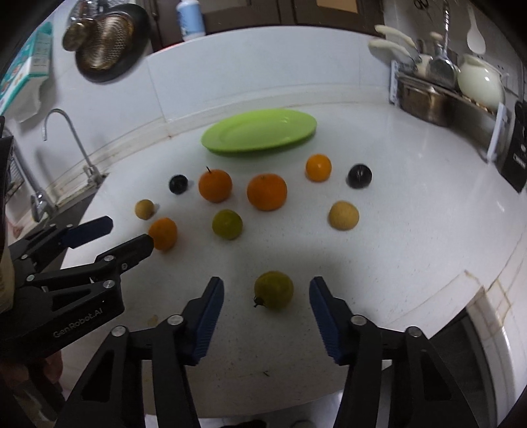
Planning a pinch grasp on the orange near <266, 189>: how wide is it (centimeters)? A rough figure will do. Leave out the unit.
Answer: 4
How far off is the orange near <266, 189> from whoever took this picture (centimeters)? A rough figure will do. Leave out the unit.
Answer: 19
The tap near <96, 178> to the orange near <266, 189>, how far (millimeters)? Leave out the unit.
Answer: 486
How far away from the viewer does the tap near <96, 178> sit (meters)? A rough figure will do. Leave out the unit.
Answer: 0.38
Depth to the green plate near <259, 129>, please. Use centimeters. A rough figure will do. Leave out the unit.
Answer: 37
